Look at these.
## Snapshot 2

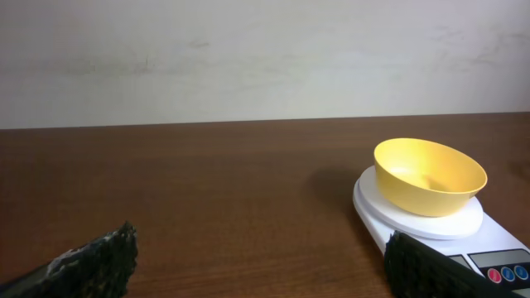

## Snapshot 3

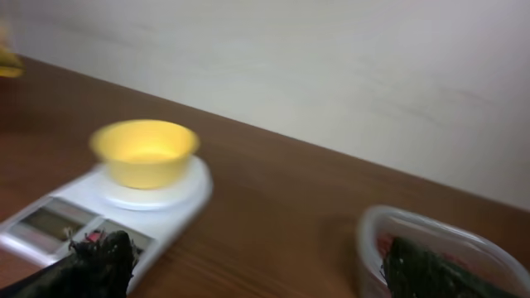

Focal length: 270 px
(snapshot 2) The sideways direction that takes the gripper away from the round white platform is left.
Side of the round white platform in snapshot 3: left.
